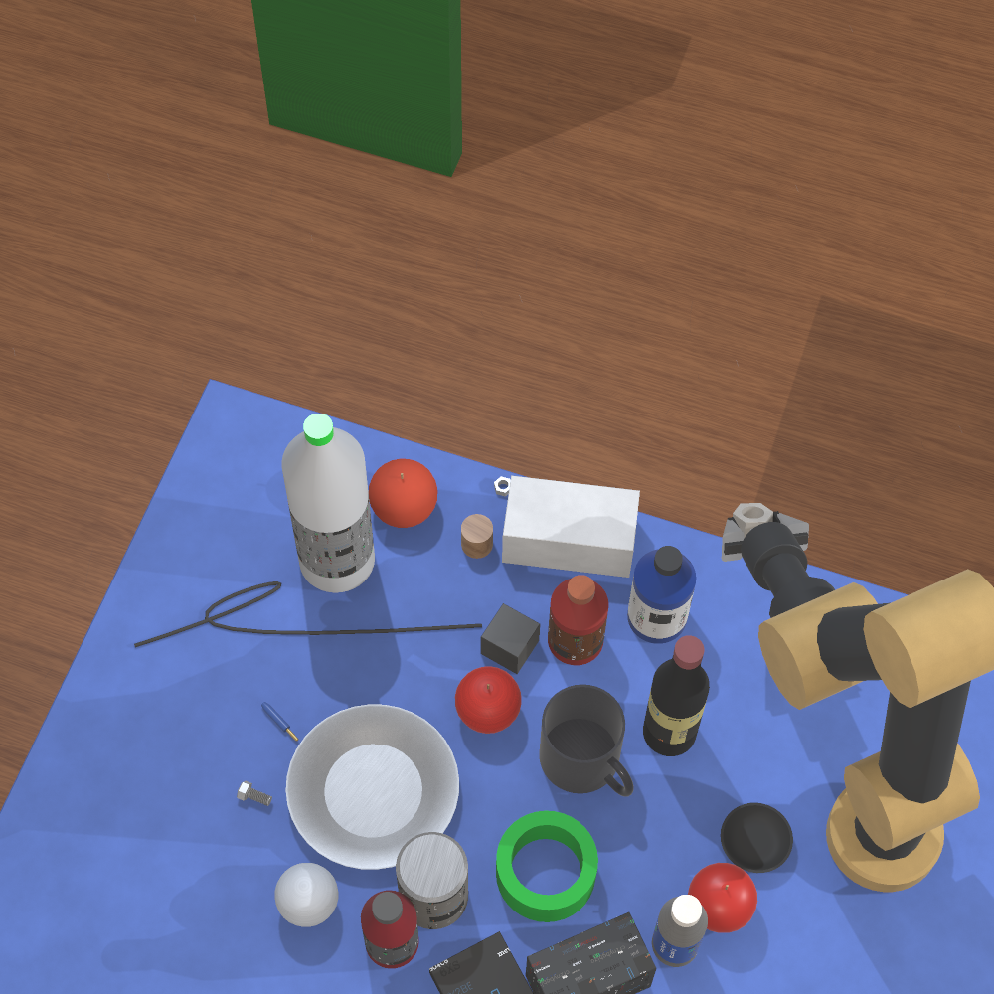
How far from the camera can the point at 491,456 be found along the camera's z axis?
10.474 feet

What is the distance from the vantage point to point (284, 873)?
2083 mm

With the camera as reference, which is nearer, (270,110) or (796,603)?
(796,603)

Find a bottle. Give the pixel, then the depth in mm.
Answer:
(578, 620), 2156 mm

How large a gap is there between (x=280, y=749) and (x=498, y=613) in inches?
11.20

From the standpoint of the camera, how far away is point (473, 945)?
2075mm

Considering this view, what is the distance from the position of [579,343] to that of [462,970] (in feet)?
4.755

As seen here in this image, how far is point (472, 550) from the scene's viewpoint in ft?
7.520

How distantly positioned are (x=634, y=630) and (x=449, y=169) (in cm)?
138.7

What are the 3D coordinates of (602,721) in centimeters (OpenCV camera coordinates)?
(11.7, 24.8, 219.7)

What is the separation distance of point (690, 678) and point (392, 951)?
413mm

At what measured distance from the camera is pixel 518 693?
7.150ft

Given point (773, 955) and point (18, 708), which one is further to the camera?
point (18, 708)

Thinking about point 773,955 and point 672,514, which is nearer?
point 773,955

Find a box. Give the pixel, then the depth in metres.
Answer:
(570, 526), 2.250 metres

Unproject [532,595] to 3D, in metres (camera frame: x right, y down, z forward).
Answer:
(0.041, 0.114, 2.288)

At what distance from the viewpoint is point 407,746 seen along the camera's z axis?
219.4 centimetres

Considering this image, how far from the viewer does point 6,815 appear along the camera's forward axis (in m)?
2.160

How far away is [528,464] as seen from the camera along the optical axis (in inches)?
125.44
